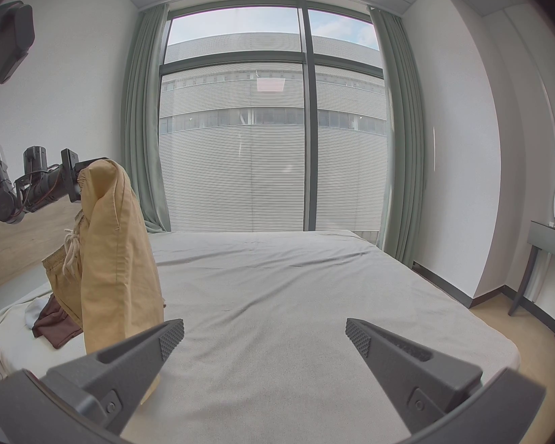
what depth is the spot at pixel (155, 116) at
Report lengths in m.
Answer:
1.19 m.
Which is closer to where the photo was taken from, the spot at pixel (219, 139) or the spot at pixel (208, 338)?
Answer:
The spot at pixel (208, 338).
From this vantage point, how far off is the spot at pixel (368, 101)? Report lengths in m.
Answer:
1.38 m.
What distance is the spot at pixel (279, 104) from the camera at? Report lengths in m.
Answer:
1.43 m.
